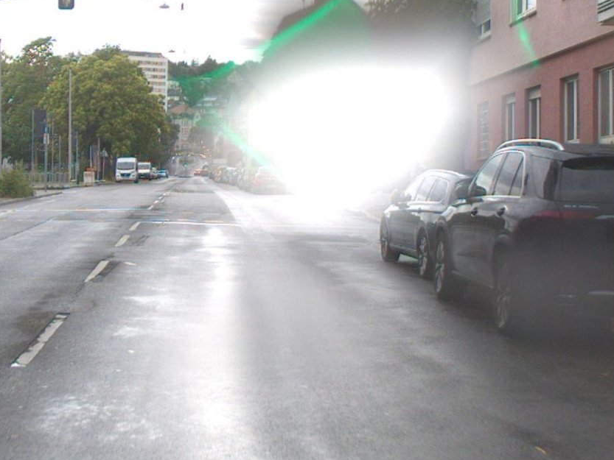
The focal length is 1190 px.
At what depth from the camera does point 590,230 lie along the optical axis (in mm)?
10521

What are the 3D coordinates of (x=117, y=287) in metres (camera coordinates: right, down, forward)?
(-2.25, 0.65, 14.04)

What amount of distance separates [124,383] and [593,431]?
123 inches

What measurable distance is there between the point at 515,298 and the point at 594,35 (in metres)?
14.3

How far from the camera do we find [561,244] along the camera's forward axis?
10598 mm

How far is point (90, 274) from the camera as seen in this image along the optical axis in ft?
49.9

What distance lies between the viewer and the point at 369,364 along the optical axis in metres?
9.31

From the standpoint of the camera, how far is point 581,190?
10.6 m

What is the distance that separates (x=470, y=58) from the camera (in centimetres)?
3459

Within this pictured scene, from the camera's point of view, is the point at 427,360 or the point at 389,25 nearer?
the point at 427,360

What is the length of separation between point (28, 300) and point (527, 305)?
5207 millimetres

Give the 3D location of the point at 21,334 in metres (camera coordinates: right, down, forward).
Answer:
(-2.46, 0.86, 10.18)

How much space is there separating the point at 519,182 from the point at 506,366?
2.68 metres

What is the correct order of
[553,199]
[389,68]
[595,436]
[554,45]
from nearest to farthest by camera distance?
[595,436] < [553,199] < [554,45] < [389,68]

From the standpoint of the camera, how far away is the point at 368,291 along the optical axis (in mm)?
14641

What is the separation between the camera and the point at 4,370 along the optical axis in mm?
8591

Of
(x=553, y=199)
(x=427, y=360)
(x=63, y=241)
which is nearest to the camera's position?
(x=427, y=360)

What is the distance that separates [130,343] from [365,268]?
823 cm

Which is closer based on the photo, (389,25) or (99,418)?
(99,418)

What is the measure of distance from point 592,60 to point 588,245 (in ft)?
48.5

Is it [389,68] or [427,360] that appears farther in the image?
[389,68]

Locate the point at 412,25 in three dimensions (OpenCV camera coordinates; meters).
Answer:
(5.75, -10.68, 65.15)

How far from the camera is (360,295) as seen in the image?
1408 cm
